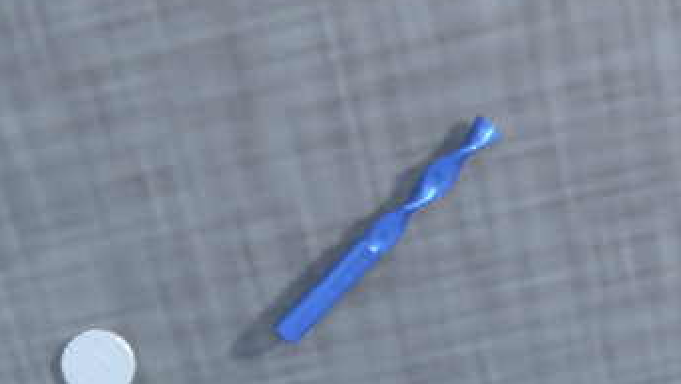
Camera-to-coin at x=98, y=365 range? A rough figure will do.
30 centimeters from the camera.

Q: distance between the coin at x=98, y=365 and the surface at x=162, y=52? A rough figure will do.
It's about 10 centimeters.

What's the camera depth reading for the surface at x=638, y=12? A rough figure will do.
Its depth is about 28 centimeters.

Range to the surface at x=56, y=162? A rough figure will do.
It's about 29 centimeters away.

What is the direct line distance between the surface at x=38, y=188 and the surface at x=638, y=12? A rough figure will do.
I get 18 centimeters.

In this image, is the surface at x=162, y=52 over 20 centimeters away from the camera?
yep

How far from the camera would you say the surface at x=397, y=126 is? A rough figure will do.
Looks like 29 centimeters.

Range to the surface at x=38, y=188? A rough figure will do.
I'd say 29 centimeters.

